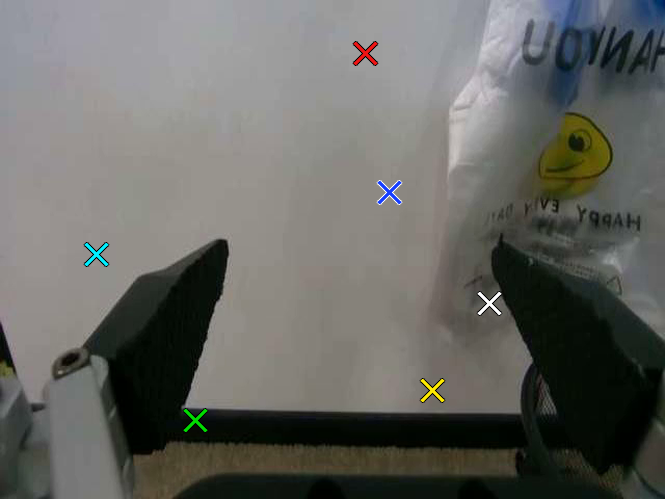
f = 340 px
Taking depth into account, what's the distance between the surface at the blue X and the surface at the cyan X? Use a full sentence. In the real scene, the surface at the blue X and the surface at the cyan X are separated by 41.3 centimeters, point to point.
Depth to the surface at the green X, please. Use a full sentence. The surface at the green X is at a depth of 52.4 centimeters.
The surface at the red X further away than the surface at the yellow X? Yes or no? No
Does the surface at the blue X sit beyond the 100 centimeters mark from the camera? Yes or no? No
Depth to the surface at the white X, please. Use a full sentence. The surface at the white X has a depth from the camera of 45.3 centimeters.
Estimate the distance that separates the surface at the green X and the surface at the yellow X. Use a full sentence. The surface at the green X and the surface at the yellow X are 36.8 centimeters apart.
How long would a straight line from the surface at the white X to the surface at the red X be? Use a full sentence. The surface at the white X and the surface at the red X are 29.1 centimeters apart.
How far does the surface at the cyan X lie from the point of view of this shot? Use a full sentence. Measured from the camera, the surface at the cyan X is 47.3 centimeters away.
